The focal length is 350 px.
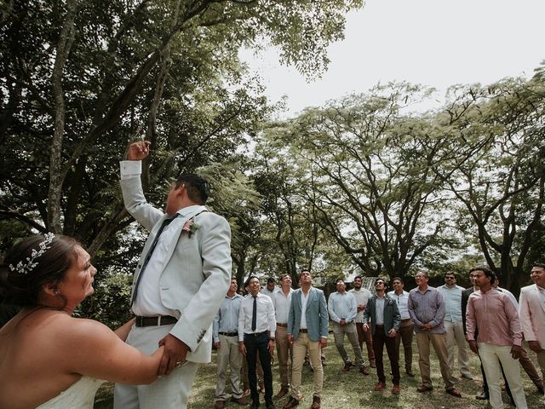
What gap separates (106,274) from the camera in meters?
12.0

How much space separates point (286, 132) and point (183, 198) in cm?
1393

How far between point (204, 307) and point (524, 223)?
1932 cm

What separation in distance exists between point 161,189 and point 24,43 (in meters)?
4.08

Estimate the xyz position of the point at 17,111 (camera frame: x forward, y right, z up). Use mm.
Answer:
(8547, -6208, 2270)

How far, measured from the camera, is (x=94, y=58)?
25.1ft

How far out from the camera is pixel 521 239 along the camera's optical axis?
17469mm

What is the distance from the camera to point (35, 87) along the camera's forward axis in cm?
800

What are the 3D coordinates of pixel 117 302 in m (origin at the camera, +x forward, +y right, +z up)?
(10.62, -4.70, -2.95)

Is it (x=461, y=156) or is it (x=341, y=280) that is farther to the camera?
(x=461, y=156)

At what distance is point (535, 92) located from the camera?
1191 centimetres

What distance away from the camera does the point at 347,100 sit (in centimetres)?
1560

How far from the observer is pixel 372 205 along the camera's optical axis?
1838cm

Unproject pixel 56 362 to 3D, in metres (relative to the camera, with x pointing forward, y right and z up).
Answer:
(1.37, -0.84, -0.62)

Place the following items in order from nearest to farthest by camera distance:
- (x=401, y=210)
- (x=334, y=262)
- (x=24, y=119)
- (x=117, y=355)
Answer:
(x=117, y=355), (x=24, y=119), (x=401, y=210), (x=334, y=262)

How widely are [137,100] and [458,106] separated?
40.0 feet

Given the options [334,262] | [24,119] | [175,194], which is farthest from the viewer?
[334,262]

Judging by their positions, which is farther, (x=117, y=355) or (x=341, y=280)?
(x=341, y=280)

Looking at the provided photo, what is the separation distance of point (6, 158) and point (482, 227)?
57.4ft

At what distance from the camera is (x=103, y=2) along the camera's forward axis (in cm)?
777

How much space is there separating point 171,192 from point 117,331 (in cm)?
93

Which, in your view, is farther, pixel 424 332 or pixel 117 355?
pixel 424 332

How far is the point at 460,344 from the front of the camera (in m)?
7.64
